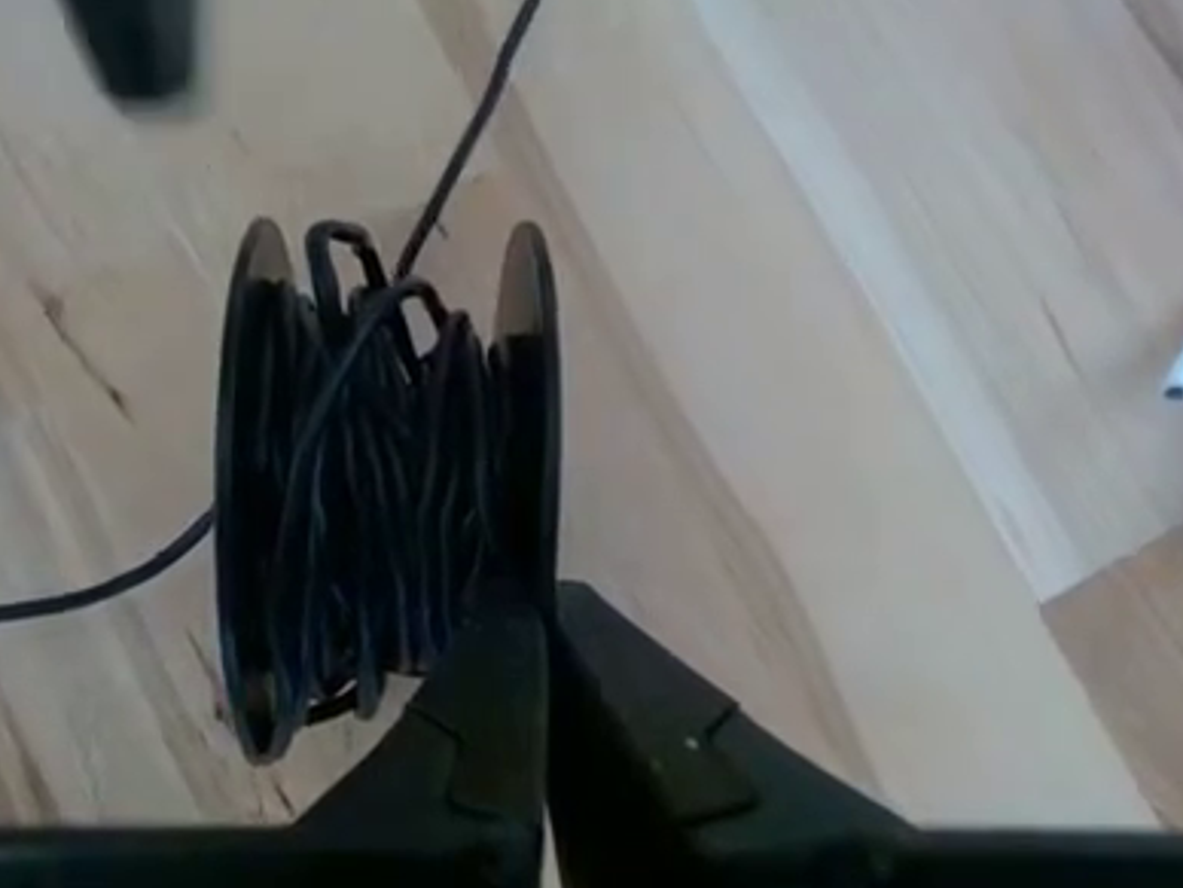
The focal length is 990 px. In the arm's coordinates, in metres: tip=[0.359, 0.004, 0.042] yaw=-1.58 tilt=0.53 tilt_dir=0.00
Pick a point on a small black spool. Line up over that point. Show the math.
Small black spool: at (303, 685)
Where the gripper would land: (517, 630)
Error right in the image ≈ -0.027 m
Error up in the image ≈ -0.007 m
Image right, in the arm's axes = (cos(yaw), sin(yaw)) = (cos(-1.58), sin(-1.58)) = (-0.009, -1.000)
Image up, in the arm's axes = (-sin(yaw), cos(yaw)) = (1.000, -0.009)
Move = error right × image right + error up × image up = -0.027 × (-0.009, -1.000) + (-0.007) × (1.000, -0.009) = (-0.007, 0.027) m
Target = tip + move = (0.359, 0.004) + (-0.007, 0.027) = (0.352, 0.031) m
Distance to move = √((-0.007)² + 0.027²) = 0.028 m
Already lined up (within 0.02 m)? 0.028 ≥ 0.02, so no
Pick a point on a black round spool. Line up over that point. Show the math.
Black round spool: at (266, 373)
Where the gripper would land: (517, 630)
Error right in the image ≈ -0.032 m
Error up in the image ≈ 0.029 m
Image right, in the arm's axes = (cos(yaw), sin(yaw)) = (cos(-1.58), sin(-1.58)) = (-0.009, -1.000)
Image up, in the arm's axes = (-sin(yaw), cos(yaw)) = (1.000, -0.009)
Move = error right × image right + error up × image up = -0.032 × (-0.009, -1.000) + 0.029 × (1.000, -0.009) = (0.029, 0.032) m
Target = tip + move = (0.359, 0.004) + (0.029, 0.032) = (0.388, 0.036) m
Distance to move = √(0.029² + 0.032²) = 0.043 m
Already lined up (within 0.02 m)? 0.043 ≥ 0.02, so no
